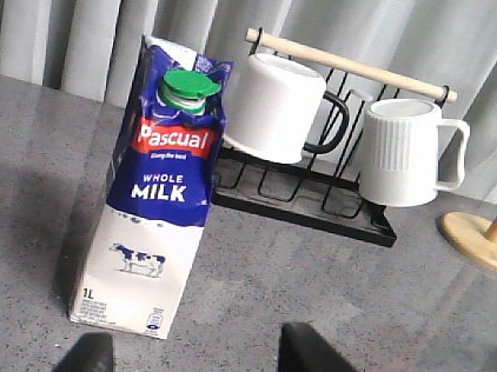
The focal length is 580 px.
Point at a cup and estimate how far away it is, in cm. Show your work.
Position in the image: (398, 161)
Edge pixels: (405, 206), (419, 100)
Size in pixels = √((419 - 405)² + (206 - 100)²) = 107 px
True size ≈ 11.3 cm
Distance from the camera = focal length × true size / size in pixels = 580 × 11.3 / 107 = 61.3 cm
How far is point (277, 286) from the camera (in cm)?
54.3
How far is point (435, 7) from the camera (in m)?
0.760
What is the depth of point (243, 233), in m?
0.602
